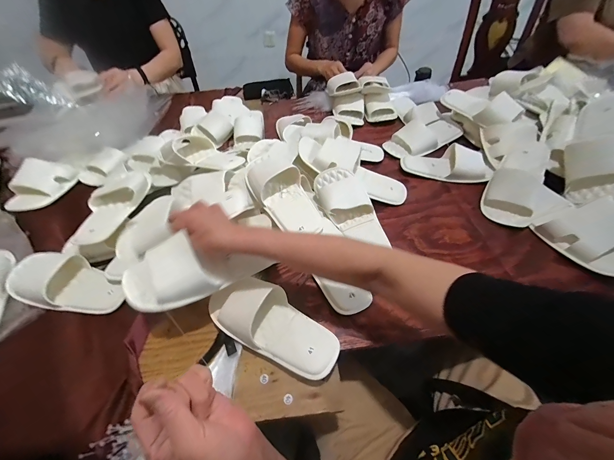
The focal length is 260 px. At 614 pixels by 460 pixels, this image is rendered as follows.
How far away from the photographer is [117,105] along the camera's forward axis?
0.818m

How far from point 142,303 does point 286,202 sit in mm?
288

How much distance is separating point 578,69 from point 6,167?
1.920 metres

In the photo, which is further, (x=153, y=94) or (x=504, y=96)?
(x=153, y=94)

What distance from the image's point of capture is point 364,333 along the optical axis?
43.4 cm

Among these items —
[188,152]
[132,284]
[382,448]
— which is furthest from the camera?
[188,152]

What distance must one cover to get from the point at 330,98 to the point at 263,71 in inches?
70.12

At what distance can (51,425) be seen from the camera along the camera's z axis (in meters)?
0.443

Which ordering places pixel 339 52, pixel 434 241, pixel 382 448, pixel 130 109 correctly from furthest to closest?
pixel 339 52
pixel 130 109
pixel 434 241
pixel 382 448

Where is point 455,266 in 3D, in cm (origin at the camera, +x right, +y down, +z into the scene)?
(16.6, 4.1, 29.4)

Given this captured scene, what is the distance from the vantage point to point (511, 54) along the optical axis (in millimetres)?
1481

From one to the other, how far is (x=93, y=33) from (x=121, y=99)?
510 millimetres

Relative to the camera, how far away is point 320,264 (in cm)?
34.7

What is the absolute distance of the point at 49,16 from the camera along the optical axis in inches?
40.11

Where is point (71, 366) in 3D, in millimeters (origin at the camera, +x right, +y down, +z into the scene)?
(-374, 217, 420)

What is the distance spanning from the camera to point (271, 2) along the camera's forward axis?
190.0cm

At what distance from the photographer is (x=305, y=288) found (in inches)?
19.12

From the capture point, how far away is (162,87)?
1249 millimetres

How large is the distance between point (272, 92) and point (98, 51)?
76.5 centimetres

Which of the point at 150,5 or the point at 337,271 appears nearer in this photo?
the point at 337,271

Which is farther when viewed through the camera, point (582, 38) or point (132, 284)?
point (582, 38)

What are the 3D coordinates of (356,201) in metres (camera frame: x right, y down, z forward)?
(0.105, -0.060, 0.554)

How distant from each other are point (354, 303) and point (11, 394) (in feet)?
1.906
